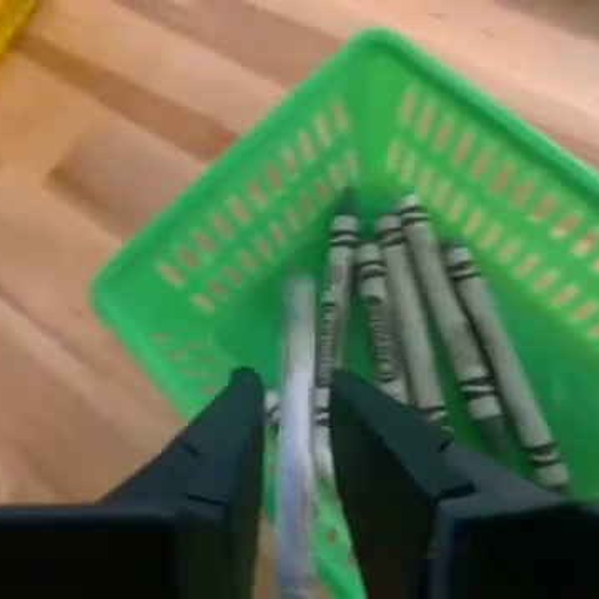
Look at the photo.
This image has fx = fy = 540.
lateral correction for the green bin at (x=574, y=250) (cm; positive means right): 7.8
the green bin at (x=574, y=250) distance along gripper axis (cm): 4.7
